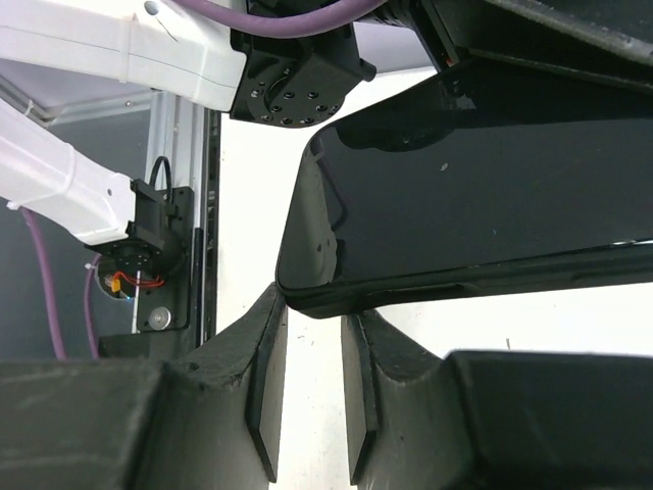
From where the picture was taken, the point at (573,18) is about 0.080 metres away.
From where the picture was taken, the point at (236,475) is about 0.068 metres away.
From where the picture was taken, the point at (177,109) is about 0.626 metres away.
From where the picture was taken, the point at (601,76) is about 0.086 metres away.
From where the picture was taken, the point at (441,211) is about 0.096 metres away.
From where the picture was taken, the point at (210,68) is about 0.206 metres away.
